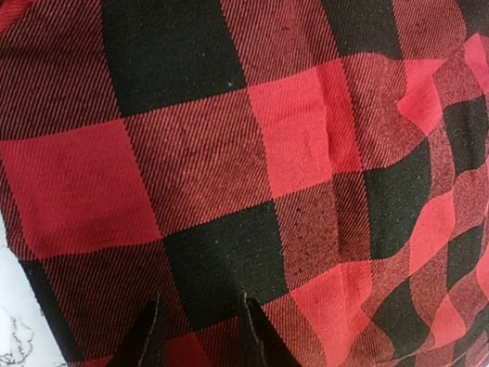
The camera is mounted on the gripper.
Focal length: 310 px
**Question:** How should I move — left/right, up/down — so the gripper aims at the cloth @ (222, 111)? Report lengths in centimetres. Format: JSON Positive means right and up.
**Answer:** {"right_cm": 0.6, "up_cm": 5.9}

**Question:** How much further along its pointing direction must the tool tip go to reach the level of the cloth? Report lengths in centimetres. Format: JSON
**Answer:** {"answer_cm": 2.6}

